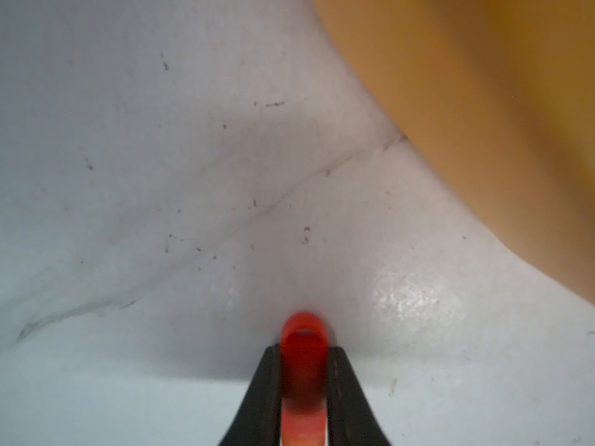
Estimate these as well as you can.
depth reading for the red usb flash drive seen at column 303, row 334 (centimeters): 8.7
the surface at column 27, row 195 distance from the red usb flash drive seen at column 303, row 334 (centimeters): 9.8
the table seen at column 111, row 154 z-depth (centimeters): 7.8
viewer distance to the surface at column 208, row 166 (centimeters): 7.8
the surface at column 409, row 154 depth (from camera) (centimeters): 7.5
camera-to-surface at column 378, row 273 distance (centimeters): 8.6
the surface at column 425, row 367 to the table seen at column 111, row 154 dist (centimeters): 12.9
